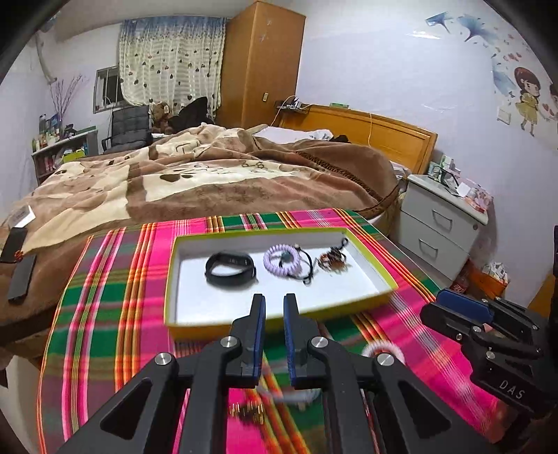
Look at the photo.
Along the viewing direction, how far away is the spot at <218, 284>?
Options: 260 mm | 393 mm
260 mm

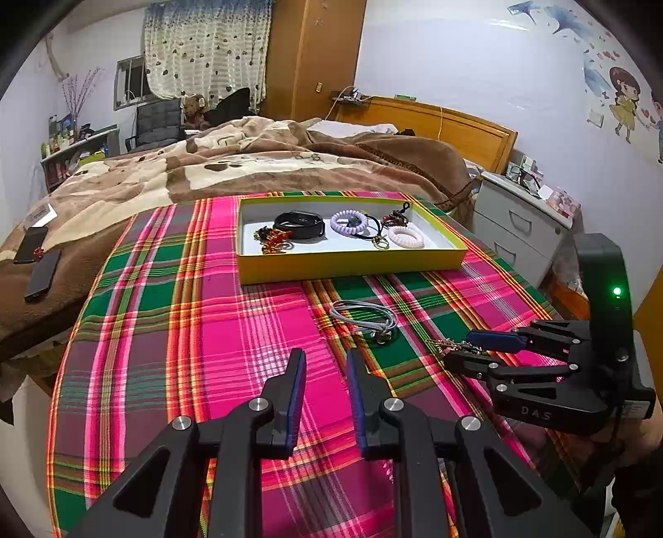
Along the viewing direction, how far away is the spot at <162, 186>?
Options: 396 mm | 575 mm | 273 mm
575 mm

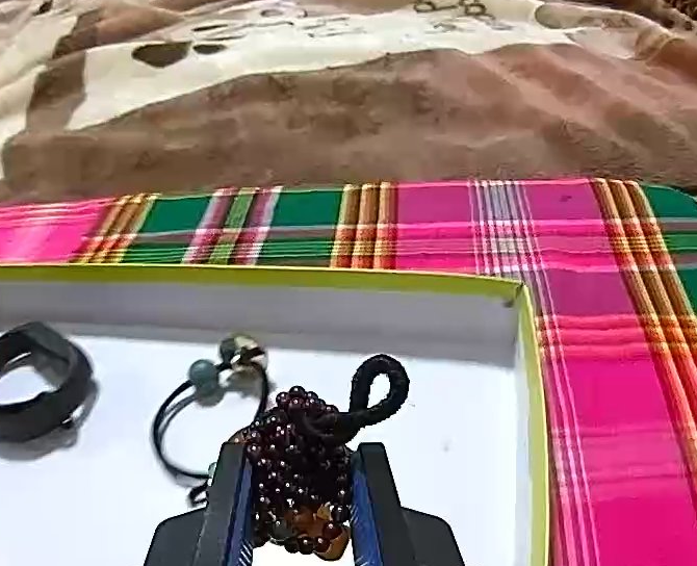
Along the viewing direction, how far away is the spot at <386, 116>?
Options: 1330 mm | 2012 mm | 582 mm | 880 mm
582 mm

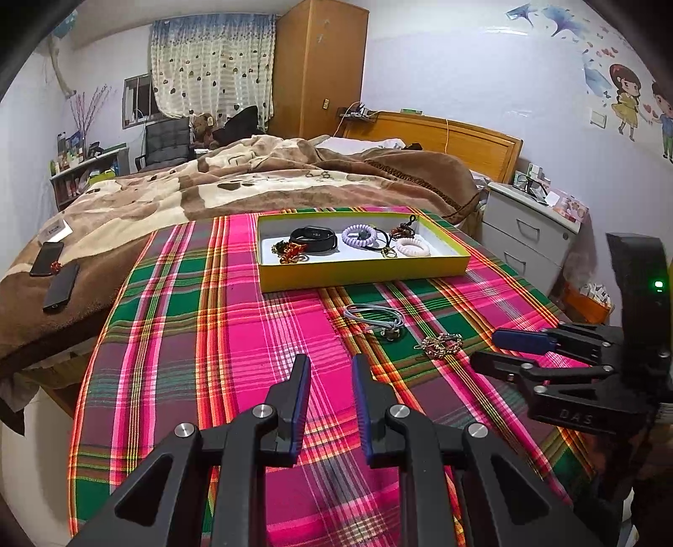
Along the viewing direction, how far away is the spot at <263, 255>?
Options: 119 mm | 200 mm | 559 mm | 334 mm
334 mm

